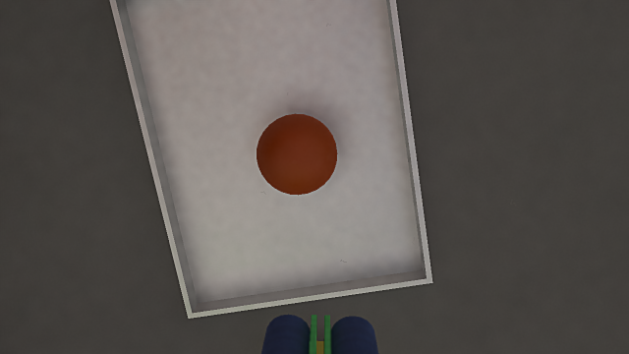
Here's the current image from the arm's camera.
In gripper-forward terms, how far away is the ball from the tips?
Around 11.6cm to go.
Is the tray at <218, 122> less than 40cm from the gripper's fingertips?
yes
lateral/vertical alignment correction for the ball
Move the gripper 1.2cm left and 2.4cm up.
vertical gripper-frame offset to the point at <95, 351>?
Moving 10.5cm down aligns it.
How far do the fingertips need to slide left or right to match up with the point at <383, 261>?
Roughly 3.4cm right for the point at <383, 261>.
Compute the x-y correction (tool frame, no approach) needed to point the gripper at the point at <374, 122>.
Translate 2.7cm right and 3.4cm up.
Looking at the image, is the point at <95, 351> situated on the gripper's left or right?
It's left for the point at <95, 351>.
